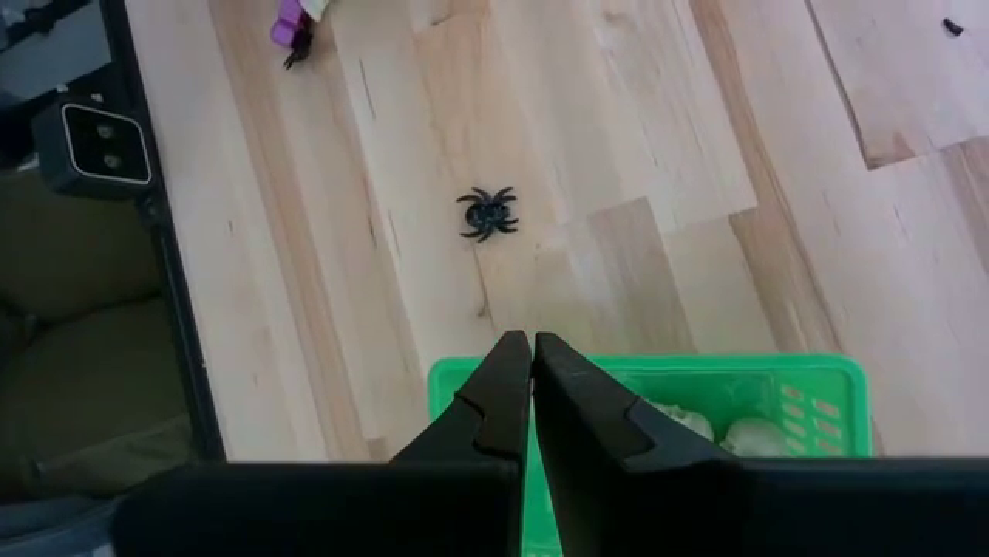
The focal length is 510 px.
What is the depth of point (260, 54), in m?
0.299
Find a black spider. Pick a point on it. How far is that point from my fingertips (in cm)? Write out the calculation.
Where the fingertips would meet: at (537, 360), depth ≈ 10.9 cm
Black spider: at (489, 214), depth ≈ 25.4 cm
Forward = object depth − fingertip depth = 25.4 − 10.9 = 14.5 cm
Right of the fingertips ≈ -1.0 cm
Down from the fingertips ≈ -4.9 cm
Total distance = √(forward² + right² + down²) = √(14.5² + (-1.0)² + (-4.9)²) = 15.3 cm
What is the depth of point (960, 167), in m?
0.198
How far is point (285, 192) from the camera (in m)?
0.292
